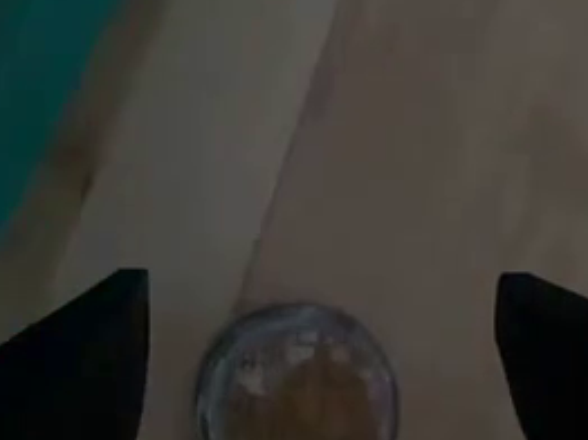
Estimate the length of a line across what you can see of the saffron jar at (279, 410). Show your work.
Physical size ≈ 3.7 cm
Edges: (196, 410), (398, 410)
Apparent size = 398 − 196 = 202 px
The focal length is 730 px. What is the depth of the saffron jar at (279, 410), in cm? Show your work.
Depth = focal length × physical size ÷ apparent size = 730 × 3.7 ÷ 202 = 13.4 cm
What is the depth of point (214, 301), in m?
0.186
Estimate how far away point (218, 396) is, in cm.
13.2
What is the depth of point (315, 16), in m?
0.206
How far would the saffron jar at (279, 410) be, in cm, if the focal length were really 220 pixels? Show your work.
Depth = focal length × physical size ÷ apparent size = 220 × 3.7 ÷ 202 = 4.0 cm
